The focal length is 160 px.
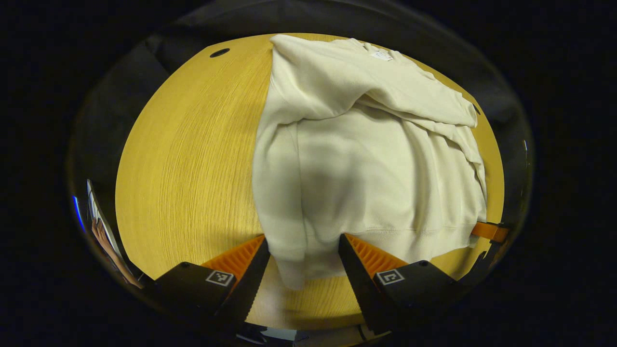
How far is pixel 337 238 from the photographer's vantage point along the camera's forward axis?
127mm

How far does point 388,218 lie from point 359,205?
0.037 metres

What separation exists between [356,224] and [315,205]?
4.4 centimetres

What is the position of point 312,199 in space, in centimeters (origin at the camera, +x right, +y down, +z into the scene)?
(0.4, 2.3, 13.4)

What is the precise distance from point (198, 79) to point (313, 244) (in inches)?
13.16

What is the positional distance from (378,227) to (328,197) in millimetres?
62

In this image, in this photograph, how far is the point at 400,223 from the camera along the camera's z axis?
13.1 cm

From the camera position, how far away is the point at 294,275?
12.1 cm

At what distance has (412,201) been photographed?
0.462ft

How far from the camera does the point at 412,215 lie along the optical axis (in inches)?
5.35

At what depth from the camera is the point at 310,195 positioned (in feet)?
0.443

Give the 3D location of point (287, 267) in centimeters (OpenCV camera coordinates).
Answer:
(-1.9, 9.7, 12.1)

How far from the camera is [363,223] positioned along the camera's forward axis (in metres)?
0.132

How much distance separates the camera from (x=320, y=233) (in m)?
0.127

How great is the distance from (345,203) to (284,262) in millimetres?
84

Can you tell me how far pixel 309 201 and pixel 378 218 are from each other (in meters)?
0.070

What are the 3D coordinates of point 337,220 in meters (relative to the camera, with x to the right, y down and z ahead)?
(0.026, 0.043, 0.129)

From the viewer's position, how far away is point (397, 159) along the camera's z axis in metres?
0.150
